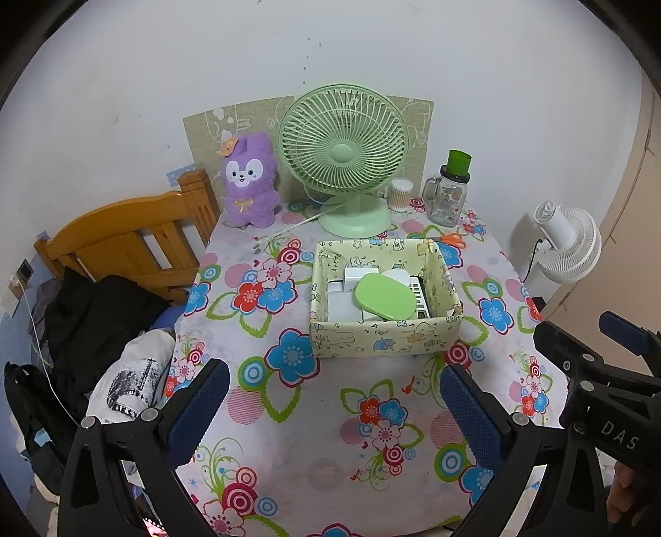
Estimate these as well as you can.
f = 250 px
Depth comparison of the spot at (531,262) and the spot at (223,331): the farther is the spot at (531,262).
The spot at (162,127) and the spot at (303,444) are 72.2 centimetres apart.
From the lens, the spot at (303,444) is about 28.7 centimetres away.
The straight-line distance between the spot at (223,331) and the spot at (531,262) is 92.0 centimetres.
In this photo, of the spot at (162,127) and the spot at (170,317), the more distant one is the spot at (170,317).
The distance from the camera to the spot at (214,124) is 45.3 centimetres.
From where the picture was taken, the spot at (441,247) is about 52.1 centimetres away.
distance from the spot at (170,317) to the spot at (441,247) is roughly 86.5 centimetres
